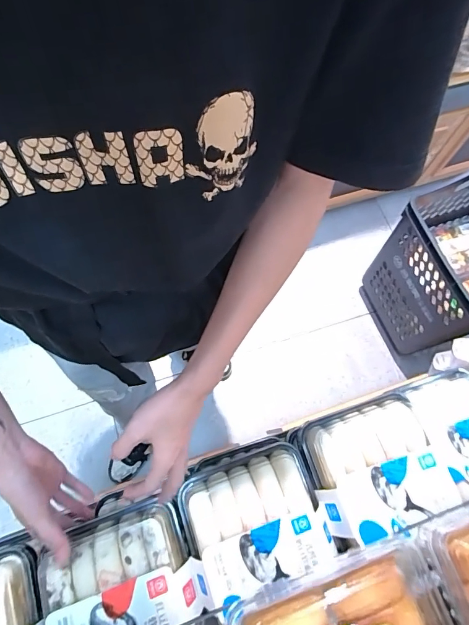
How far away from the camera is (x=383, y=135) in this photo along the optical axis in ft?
0.77

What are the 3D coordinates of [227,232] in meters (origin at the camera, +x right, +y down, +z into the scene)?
(-0.006, -0.062, 0.287)

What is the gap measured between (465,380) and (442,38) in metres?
0.52

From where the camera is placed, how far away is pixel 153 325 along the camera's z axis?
0.39 meters

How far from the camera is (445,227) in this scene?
1.14 m

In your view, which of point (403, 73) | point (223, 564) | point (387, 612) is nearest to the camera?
point (403, 73)

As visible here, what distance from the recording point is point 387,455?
1.477ft

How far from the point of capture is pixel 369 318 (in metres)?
1.33

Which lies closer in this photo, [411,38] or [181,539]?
[411,38]

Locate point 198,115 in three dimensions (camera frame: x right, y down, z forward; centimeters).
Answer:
(-1.9, -10.7, 19.9)

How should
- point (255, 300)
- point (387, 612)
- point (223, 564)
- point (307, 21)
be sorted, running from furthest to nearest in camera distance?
point (223, 564) > point (255, 300) > point (387, 612) > point (307, 21)

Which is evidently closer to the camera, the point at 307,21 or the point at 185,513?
the point at 307,21

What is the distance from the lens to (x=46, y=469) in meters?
0.42

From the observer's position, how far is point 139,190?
0.23 m

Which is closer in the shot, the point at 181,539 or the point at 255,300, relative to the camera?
the point at 255,300

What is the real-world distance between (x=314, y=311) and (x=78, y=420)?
35.36 inches

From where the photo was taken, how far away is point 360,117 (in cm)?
23.0

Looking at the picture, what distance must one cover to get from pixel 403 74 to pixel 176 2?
12.9 centimetres

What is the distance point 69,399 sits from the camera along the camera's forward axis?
1.19 metres

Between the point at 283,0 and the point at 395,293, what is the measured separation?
1084 millimetres

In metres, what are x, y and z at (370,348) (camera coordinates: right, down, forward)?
(0.470, 0.124, 1.300)

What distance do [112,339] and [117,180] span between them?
0.20 meters

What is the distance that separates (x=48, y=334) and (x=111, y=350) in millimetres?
75
